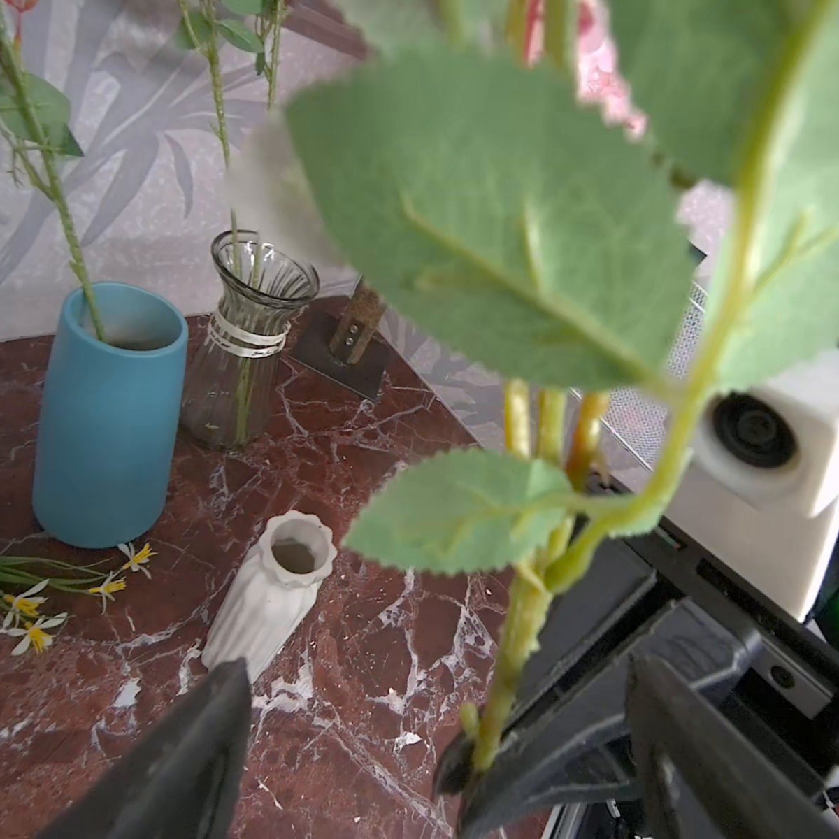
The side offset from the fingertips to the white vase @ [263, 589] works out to 11.8 cm to the left.
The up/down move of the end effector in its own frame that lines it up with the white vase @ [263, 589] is 15.0 cm down.
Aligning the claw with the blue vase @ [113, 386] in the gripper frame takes 21.5 cm to the left and 3.5 cm down.
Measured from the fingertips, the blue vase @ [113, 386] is 31.2 cm away.
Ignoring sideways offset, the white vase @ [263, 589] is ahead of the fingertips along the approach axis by 17.0 cm.
